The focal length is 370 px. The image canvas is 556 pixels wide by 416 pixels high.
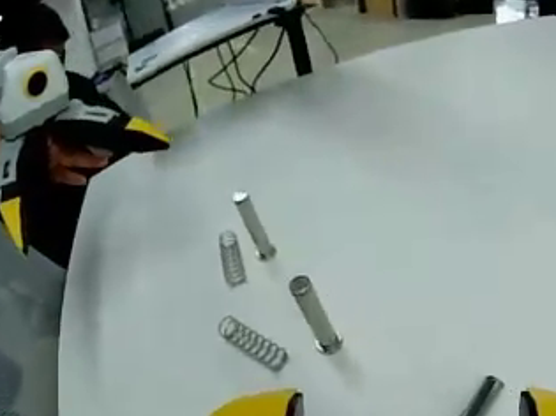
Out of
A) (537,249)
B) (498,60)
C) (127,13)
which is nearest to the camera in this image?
(537,249)

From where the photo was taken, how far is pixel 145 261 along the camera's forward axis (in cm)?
35.0

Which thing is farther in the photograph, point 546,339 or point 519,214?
point 519,214

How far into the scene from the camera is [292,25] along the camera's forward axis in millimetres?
698

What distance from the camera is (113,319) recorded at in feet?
0.986

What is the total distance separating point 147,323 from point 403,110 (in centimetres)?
36.8

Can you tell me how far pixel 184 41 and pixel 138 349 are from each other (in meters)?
0.444

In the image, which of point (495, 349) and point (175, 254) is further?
point (175, 254)

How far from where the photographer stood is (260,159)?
43.5cm

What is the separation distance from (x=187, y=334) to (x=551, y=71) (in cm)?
59.1

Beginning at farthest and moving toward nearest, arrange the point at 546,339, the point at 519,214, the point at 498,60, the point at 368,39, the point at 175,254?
the point at 368,39
the point at 498,60
the point at 175,254
the point at 519,214
the point at 546,339

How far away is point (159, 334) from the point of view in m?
0.268

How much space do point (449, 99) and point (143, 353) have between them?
17.16 inches

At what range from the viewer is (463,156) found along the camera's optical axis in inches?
12.60

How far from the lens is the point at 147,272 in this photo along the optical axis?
33.7cm

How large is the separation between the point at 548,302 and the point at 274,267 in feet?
0.638

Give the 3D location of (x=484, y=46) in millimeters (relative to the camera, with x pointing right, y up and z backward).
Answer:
(368, 321, -588)

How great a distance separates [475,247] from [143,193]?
40.3 centimetres

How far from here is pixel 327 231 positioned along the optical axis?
29.5 cm

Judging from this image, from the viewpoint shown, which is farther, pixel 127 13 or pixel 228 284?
pixel 127 13

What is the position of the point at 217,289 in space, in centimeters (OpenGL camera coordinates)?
(-4.9, -6.1, -28.5)

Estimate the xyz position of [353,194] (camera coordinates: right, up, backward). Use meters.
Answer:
(0.066, 0.012, -0.322)

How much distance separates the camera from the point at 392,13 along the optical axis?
4.634 m
